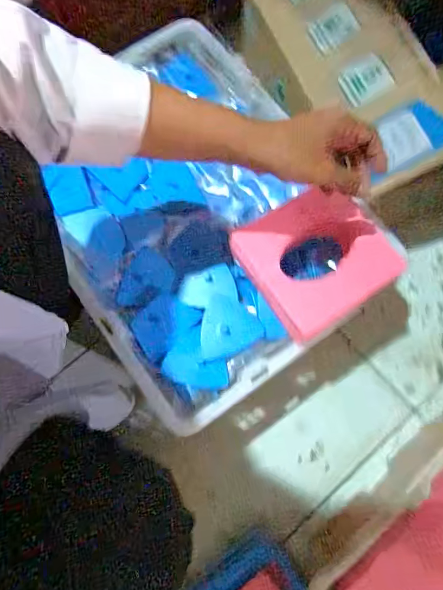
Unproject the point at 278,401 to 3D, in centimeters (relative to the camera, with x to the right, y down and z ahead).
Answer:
(8.6, 16.2, 58.6)

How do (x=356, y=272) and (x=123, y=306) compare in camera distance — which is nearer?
(x=356, y=272)

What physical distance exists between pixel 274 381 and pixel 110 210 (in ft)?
1.125

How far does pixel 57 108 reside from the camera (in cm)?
28.2

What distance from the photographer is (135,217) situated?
524 millimetres

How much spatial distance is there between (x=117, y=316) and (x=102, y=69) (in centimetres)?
27.0

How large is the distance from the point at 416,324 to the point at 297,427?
0.806 feet

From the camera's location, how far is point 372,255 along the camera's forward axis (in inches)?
16.72

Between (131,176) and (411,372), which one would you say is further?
(411,372)

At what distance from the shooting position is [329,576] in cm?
37.5

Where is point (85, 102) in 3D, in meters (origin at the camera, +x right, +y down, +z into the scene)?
(-0.098, -0.138, 0.285)

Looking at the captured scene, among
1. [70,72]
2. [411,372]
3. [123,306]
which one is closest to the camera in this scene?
[70,72]

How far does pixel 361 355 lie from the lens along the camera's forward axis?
23.28 inches

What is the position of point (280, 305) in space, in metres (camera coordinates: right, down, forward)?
(0.068, 0.012, 0.445)

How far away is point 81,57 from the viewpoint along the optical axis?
288 mm

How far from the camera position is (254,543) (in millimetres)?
508

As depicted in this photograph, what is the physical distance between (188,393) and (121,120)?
0.961ft

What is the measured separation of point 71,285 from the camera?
1.540 feet

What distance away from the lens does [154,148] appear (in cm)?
32.7

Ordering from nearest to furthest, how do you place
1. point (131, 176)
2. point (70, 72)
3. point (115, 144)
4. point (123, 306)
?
point (70, 72) < point (115, 144) < point (123, 306) < point (131, 176)

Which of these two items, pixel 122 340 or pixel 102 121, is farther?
pixel 122 340

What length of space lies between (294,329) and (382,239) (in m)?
0.137

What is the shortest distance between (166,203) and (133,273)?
0.348ft
